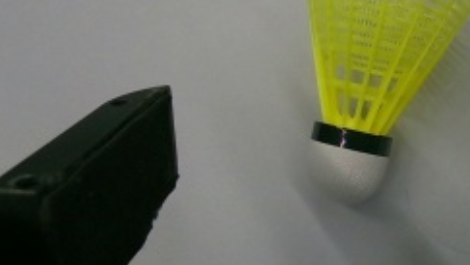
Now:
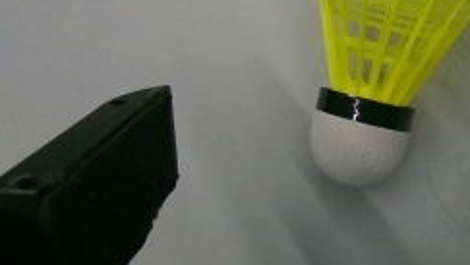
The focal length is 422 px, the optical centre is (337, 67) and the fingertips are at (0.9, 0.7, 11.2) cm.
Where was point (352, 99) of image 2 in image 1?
[340, 129]
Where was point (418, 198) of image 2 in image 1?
[398, 214]
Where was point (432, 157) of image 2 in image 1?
[409, 179]
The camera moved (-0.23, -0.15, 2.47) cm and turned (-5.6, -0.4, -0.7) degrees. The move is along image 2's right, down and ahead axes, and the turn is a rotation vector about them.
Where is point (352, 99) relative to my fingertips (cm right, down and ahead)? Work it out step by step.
In image 1: (340, 129)
Lens distortion: small, but the point shifts too little to triangulate reliably
Estimated depth ≈ 10.5 cm
Right of the camera = (x − centre x) × depth ÷ focal length = (352 − 337) × 10.5 ÷ 422 = 0.4 cm
Down from the camera = (y − centre y) × depth ÷ focal length = (99 − 67) × 10.5 ÷ 422 = 0.8 cm
Offset = (right, down, depth) − fingertips = (0.4, 0.8, 10.5) − (0.9, 0.7, 11.2) = (-0.5, 0.1, -0.7) cm
Between the fingers? yes
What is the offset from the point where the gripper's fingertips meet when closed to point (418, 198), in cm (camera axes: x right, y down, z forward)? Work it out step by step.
In image 1: (398, 214)
Lens distortion: small
Without the rotation = (398, 214) rotated by (5.6, 0.4, 0.7) degrees = (398, 170)
Parallax in y = 170 − 198 = -28 px
Pixels from centre = 170 − 67 = 103 px
Depth = (focal length × move down − pixels from centre × move ahead) ÷ parallax = (422 × (-0.15) − 103 × 2.47) ÷ (-28) = (-63.3 − 254.41) ÷ (-28) = -317.71 ÷ (-28) = 11.3 cm
Right of the camera = (x − centre x) × depth ÷ focal length = (418 − 337) × 11.3 ÷ 422 = 2.2 cm
Down from the camera = (y − centre y) × depth ÷ focal length = (198 − 67) × 11.3 ÷ 422 = 3.5 cm
Offset = (right, down, depth) − fingertips = (2.2, 3.5, 11.3) − (0.9, 0.7, 11.2) = (1.3, 2.8, 0.1) cm
Between the fingers? no
